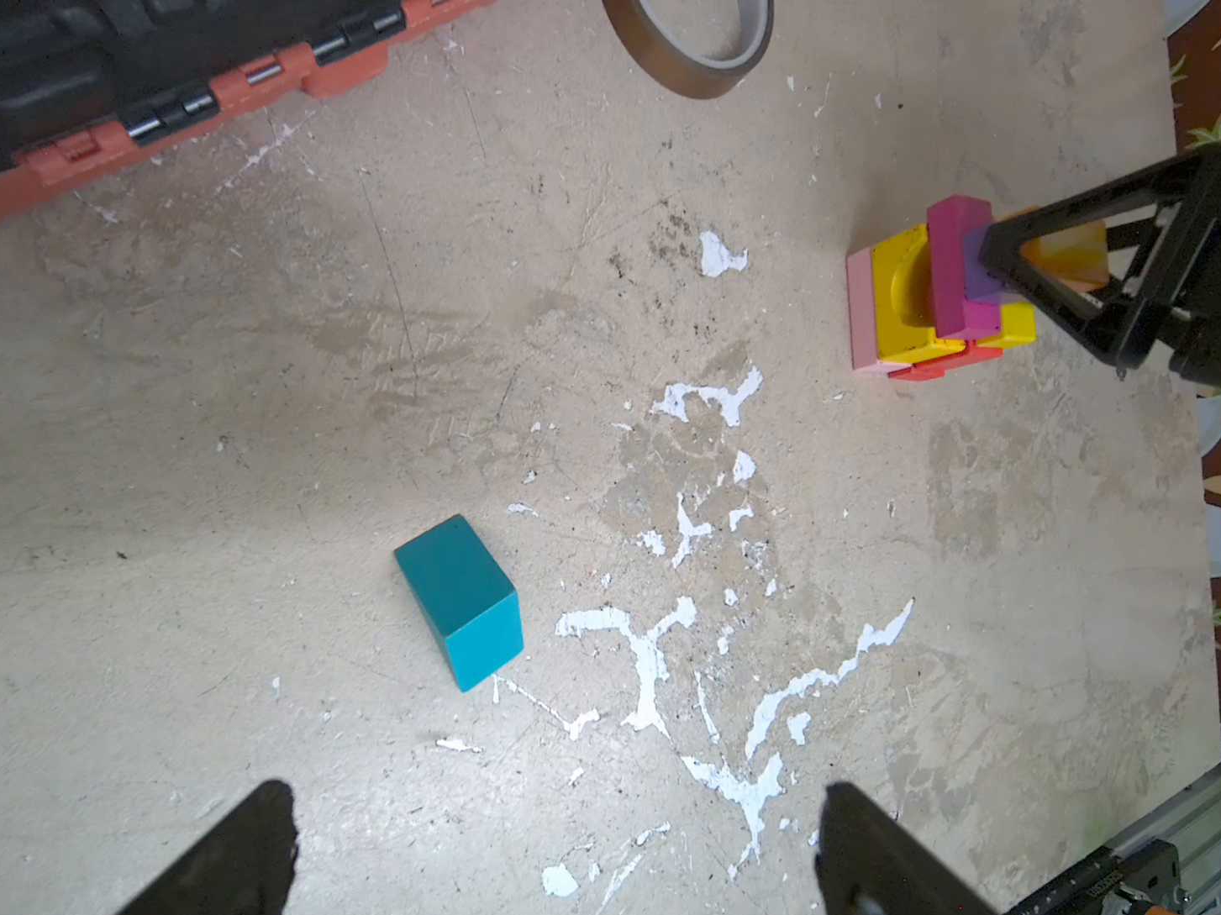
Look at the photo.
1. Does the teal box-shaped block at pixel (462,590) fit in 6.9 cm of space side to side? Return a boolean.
true
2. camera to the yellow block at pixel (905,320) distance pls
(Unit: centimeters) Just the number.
29.1
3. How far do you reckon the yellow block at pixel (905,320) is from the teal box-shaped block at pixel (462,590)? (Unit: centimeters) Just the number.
25.7
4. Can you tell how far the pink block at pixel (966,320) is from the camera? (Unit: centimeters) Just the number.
26.6
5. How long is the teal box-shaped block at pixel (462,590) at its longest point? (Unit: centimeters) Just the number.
5.6
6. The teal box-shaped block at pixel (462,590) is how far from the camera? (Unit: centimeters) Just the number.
19.9
